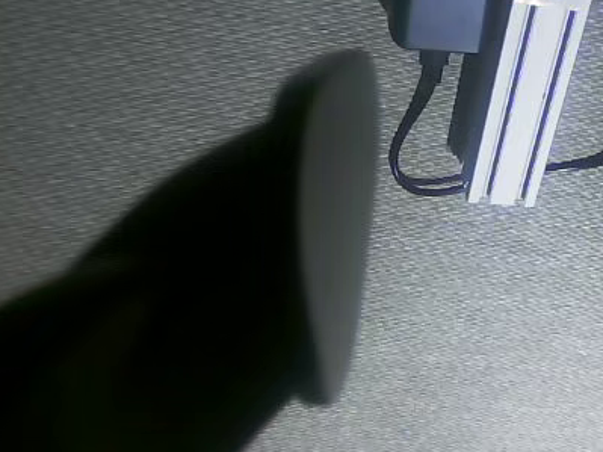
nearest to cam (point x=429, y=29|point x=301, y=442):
point x=429, y=29
